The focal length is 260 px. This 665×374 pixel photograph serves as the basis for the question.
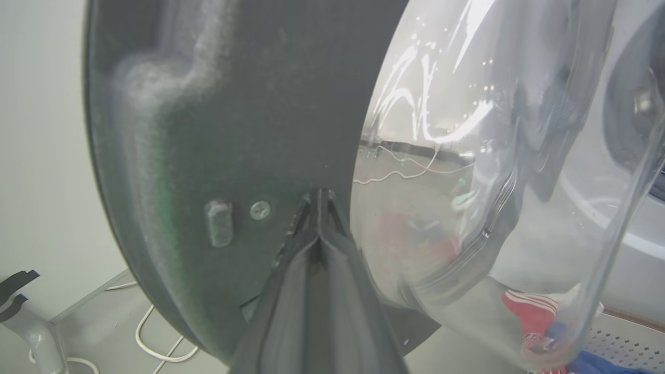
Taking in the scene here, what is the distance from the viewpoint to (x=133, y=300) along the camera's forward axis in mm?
715

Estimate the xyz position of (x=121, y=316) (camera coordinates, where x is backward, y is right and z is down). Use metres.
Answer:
(-0.673, -0.566, 0.374)

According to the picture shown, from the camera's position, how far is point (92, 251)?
0.661m

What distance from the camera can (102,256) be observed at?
0.685 meters

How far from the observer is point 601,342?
1.289 feet

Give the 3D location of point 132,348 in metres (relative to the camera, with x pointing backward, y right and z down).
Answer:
(-0.590, -0.473, 0.408)

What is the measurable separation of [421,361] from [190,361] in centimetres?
50.2

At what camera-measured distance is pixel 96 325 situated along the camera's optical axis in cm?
65.4

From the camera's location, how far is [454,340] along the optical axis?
1.728 ft

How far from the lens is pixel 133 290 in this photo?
2.447 feet

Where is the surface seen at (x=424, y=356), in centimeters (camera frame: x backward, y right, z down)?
(-50.9, 19.4, 36.3)

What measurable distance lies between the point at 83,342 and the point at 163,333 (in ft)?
0.706

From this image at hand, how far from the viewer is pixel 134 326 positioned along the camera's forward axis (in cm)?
64.1

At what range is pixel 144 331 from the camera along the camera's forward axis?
2.055ft
